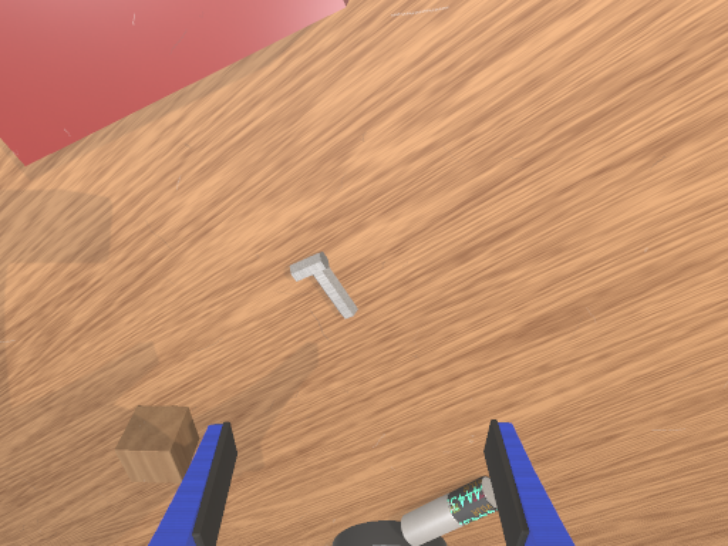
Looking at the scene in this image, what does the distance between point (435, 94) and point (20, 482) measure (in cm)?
37.8

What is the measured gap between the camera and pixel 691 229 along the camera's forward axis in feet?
0.661

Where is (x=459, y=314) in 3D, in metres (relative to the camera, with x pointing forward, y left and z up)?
(0.233, -0.046, -0.020)

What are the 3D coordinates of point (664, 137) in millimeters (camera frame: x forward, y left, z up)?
(179, -112, 50)

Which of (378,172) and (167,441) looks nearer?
(378,172)

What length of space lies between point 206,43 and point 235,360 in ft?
0.567

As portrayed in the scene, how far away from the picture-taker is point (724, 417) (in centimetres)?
26.9

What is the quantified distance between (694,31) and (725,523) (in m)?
0.339

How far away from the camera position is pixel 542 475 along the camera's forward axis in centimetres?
30.9

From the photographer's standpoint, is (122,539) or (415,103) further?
(122,539)

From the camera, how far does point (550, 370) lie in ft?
0.830

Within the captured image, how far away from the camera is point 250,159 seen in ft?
0.626

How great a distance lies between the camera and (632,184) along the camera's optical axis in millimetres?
191

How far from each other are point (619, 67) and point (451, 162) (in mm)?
64

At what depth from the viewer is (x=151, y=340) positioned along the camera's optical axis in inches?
9.90

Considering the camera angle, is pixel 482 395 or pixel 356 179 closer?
pixel 356 179

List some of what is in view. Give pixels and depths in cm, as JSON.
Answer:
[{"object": "hex key", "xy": [327, 280], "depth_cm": 21.5}, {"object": "battery", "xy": [450, 512], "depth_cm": 30.8}, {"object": "cube", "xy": [158, 444], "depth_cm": 26.1}]

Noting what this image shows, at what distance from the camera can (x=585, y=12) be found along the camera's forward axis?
157 mm
